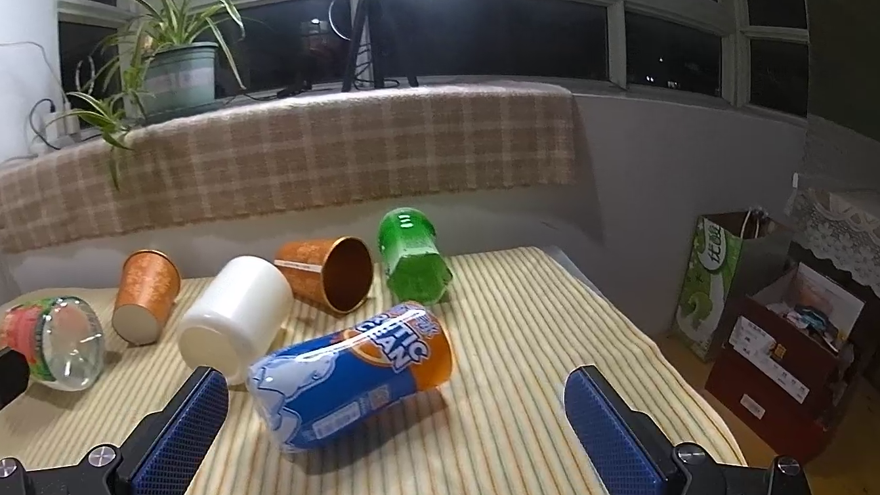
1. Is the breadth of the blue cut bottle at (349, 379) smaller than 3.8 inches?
yes
